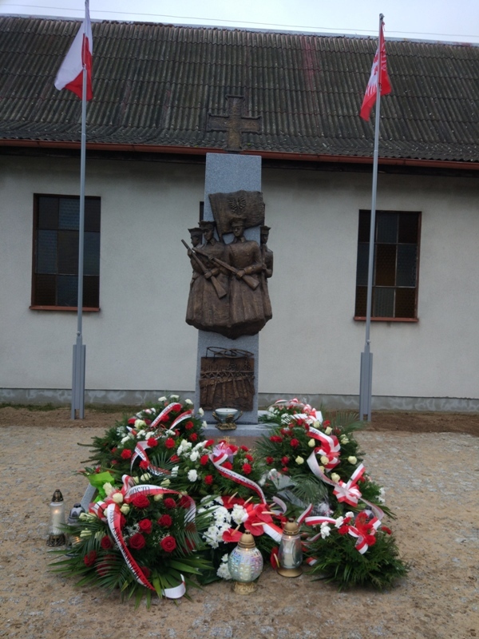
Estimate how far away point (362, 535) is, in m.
2.975
